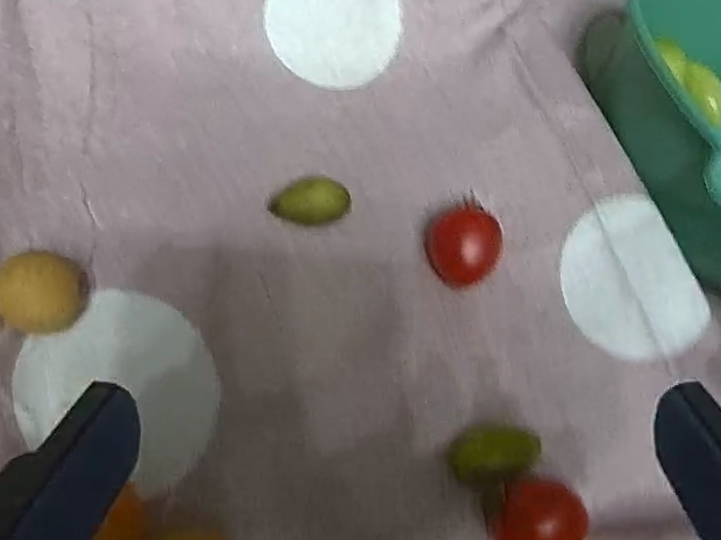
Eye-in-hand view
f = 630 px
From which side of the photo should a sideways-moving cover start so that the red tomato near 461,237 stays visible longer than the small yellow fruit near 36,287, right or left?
left
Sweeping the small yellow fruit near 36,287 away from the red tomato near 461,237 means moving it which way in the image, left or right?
left
